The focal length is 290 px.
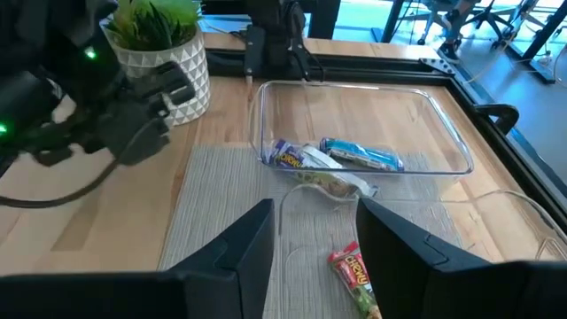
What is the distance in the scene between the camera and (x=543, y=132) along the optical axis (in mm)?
2022

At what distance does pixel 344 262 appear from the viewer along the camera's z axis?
309 millimetres

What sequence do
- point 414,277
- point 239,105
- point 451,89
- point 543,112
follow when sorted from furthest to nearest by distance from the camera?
point 543,112
point 451,89
point 239,105
point 414,277

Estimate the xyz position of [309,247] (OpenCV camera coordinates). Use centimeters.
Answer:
(2.4, 10.2, 33.9)

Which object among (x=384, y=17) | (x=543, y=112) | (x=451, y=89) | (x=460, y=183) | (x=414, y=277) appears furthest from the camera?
(x=384, y=17)

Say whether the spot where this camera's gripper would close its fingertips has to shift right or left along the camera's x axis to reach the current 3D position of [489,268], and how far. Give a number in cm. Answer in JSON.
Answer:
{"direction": "right", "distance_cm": 2.0}

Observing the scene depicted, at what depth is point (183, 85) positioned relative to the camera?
0.347m

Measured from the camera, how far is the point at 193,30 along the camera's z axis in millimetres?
399

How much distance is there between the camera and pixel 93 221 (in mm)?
336

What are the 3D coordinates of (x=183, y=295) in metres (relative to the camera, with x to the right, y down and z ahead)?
(-0.014, 0.018, 0.038)

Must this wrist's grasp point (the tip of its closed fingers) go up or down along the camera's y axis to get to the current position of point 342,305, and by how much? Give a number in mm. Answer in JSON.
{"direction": "down", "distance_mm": 131}

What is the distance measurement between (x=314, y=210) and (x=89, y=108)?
265 mm

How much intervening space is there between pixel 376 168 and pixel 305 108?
6.88 inches

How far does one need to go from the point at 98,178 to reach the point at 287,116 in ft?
0.966

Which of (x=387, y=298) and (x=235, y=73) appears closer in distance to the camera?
(x=387, y=298)

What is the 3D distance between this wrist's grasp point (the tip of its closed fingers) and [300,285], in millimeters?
230

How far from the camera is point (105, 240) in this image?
0.322 metres

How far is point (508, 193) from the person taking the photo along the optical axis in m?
0.425

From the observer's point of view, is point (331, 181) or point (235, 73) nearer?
point (331, 181)

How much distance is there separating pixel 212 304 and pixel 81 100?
0.267m

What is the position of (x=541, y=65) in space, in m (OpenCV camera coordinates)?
(2.387, -0.908, 2.699)

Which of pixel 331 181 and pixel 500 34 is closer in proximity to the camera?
pixel 331 181

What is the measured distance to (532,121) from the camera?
2096 millimetres

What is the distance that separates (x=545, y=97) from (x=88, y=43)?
10.181ft

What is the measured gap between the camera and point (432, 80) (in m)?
0.600

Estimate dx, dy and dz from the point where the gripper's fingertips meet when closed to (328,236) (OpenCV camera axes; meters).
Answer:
(0.037, 0.073, 0.243)

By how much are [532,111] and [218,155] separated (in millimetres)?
2677
